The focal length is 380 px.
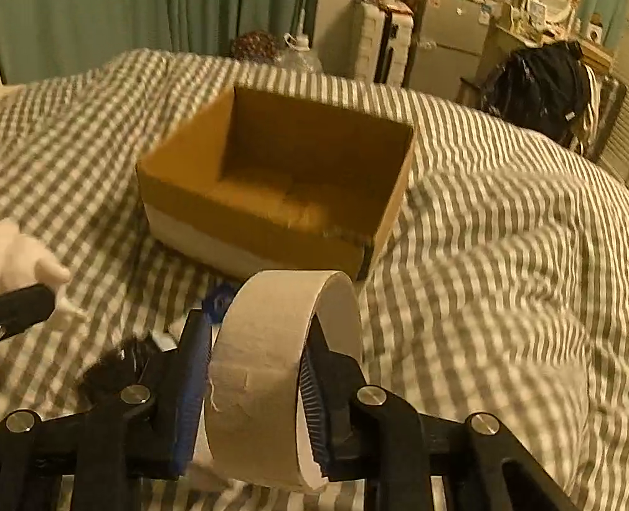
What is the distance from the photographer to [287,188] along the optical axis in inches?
18.23

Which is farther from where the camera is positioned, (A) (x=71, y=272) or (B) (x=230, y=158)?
(B) (x=230, y=158)

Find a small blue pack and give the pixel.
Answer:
(219, 304)

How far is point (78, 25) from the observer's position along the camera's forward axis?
1.020m

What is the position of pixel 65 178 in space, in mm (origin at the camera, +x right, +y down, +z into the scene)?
(-256, -77, 331)

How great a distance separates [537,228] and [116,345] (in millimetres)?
481

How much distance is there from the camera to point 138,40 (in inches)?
62.56

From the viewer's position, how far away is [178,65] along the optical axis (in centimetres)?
53.9

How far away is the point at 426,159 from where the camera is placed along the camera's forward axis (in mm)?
527

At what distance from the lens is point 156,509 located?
20.8cm

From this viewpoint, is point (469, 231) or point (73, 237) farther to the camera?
point (469, 231)

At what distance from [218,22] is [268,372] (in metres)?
2.577

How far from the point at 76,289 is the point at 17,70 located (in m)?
0.946

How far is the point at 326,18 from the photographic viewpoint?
6.703 feet

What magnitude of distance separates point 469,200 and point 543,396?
11.14 inches

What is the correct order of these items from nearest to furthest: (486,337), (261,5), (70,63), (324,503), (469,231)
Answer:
(324,503) → (486,337) → (469,231) → (70,63) → (261,5)

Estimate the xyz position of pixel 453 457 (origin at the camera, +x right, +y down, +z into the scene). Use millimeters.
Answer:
(31, 43, 70)

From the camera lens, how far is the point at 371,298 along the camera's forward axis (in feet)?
1.216
